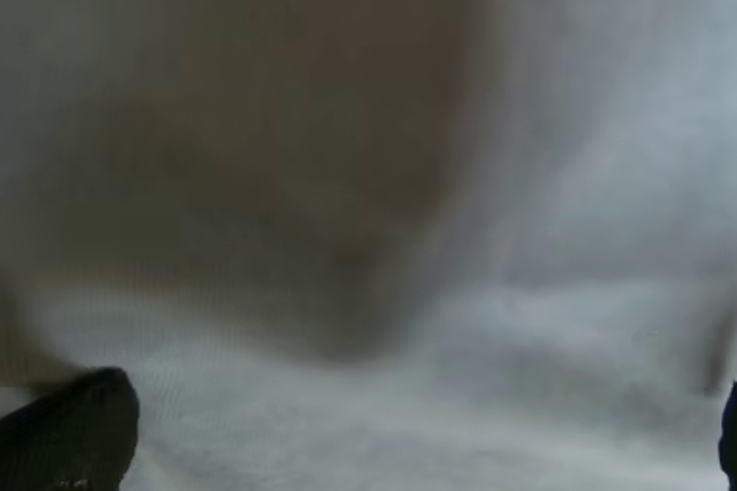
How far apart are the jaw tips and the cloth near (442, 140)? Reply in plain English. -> Distance from the claw tips to the cloth near (442, 140) is estimated at 42 millimeters.
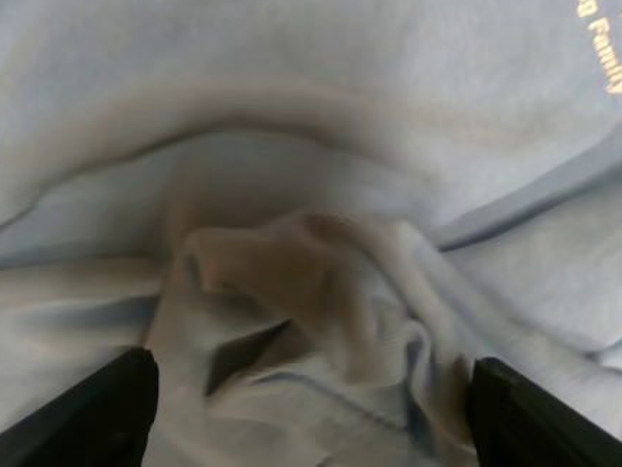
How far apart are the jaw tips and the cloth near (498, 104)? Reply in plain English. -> Distance from the claw tips to the cloth near (498, 104) is estimated at 89 millimeters.
